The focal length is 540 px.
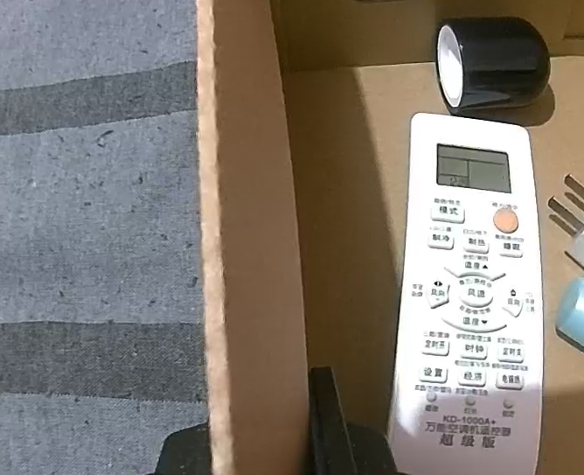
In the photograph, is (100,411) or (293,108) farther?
(293,108)

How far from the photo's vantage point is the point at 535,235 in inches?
6.69

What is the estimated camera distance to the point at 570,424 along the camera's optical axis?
160 mm

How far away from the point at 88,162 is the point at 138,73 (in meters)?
0.048

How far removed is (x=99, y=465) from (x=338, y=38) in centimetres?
18.3

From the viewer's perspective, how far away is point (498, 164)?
0.185 m

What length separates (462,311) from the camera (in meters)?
0.158

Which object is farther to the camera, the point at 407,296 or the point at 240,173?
the point at 407,296

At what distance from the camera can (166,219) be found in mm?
196

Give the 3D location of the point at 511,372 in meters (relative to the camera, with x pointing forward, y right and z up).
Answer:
(0.148, 0.066, -0.040)

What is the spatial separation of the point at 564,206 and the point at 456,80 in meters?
0.064

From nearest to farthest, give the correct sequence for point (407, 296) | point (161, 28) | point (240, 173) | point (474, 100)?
point (240, 173), point (407, 296), point (474, 100), point (161, 28)

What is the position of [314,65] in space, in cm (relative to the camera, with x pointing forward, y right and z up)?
(21.9, 1.0, 7.2)

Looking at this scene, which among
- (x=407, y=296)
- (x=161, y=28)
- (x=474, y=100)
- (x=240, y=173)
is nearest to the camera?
(x=240, y=173)

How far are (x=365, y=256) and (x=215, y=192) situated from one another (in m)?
0.117

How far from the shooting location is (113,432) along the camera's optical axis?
0.166m

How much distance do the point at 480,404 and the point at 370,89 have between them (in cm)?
13.3

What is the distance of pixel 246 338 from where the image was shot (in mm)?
78

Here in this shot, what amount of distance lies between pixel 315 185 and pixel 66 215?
3.86 inches

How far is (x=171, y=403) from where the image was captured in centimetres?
17.0

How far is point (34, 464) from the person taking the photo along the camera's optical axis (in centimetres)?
16.2

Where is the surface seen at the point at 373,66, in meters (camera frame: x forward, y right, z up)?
(0.221, 0.035, 0.073)

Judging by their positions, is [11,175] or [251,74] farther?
[11,175]
